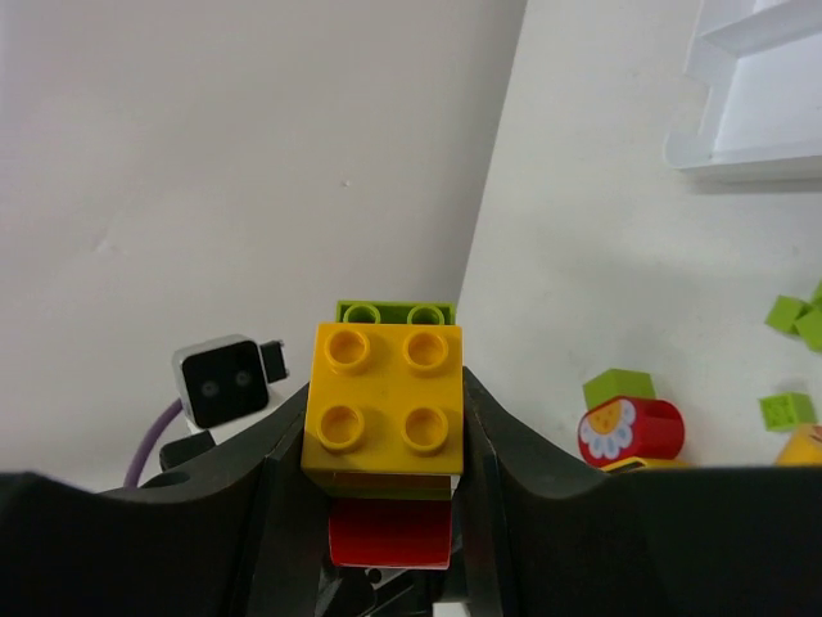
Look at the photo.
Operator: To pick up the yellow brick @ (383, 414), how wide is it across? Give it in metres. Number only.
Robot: 0.032
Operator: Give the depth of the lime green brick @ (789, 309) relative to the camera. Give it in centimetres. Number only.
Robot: 23.9
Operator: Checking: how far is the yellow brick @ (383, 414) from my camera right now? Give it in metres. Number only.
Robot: 0.105
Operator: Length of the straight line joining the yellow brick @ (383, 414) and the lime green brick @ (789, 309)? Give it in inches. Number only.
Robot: 9.0
